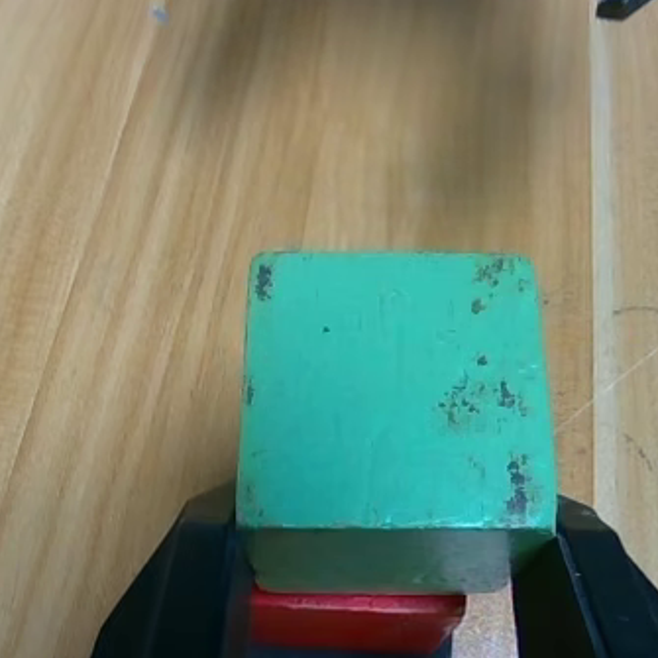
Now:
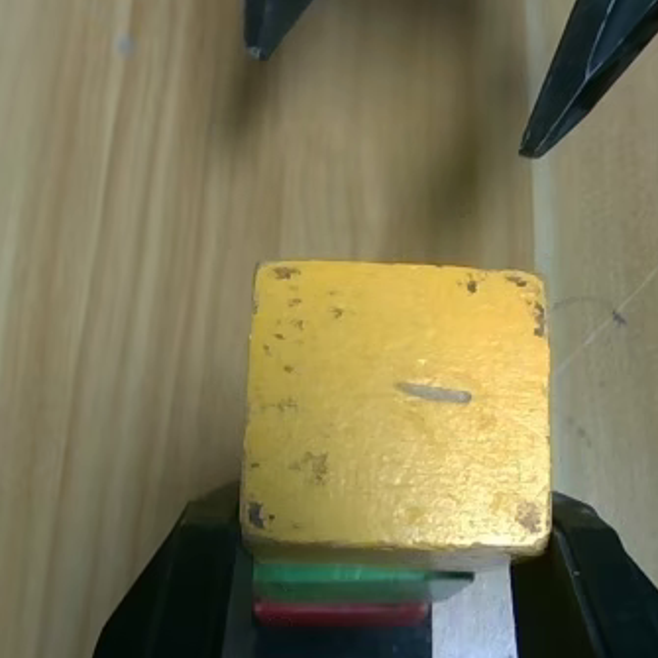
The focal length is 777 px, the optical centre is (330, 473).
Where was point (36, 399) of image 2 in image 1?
[6, 357]
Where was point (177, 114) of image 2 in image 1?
[208, 82]
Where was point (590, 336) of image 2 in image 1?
[653, 349]
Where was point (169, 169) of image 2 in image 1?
[192, 135]
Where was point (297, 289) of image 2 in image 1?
moved
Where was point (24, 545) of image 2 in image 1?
out of view
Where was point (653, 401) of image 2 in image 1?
out of view
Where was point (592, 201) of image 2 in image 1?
out of view
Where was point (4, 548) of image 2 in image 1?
out of view
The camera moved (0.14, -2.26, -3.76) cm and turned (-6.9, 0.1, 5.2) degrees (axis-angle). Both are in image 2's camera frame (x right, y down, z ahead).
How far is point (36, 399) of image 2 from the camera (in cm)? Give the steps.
In image 1: (6, 357)
Lens distortion: small
With the camera's turn undone = (6, 357) rotated by (6.9, -0.1, -5.2) degrees = (-17, 290)
Parallax in y = 290 - 399 = -109 px
Pixels from centre = 290 - 473 = -183 px
Depth = (focal length × move down - pixels from centre × move ahead) / parallax = (777 × (-2.26) - (-183) × (-3.76)) / (-109) = (-1756.02 - 688.08) / (-109) = -2444.1 / (-109) = 22.4 cm
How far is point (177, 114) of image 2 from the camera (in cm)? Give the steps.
In image 1: (208, 82)
Lens distortion: small
With the camera's turn undone = (208, 82) rotated by (6.9, -0.1, -5.2) degrees = (156, -29)
Parallax in y = -29 - 114 = -143 px
Pixels from centre = -29 - 473 = -502 px
Depth = (focal length × move down - pixels from centre × move ahead) / parallax = (777 × (-2.26) - (-502) × (-3.76)) / (-143) = (-1756.02 - 1887.52) / (-143) = -3643.54 / (-143) = 25.5 cm
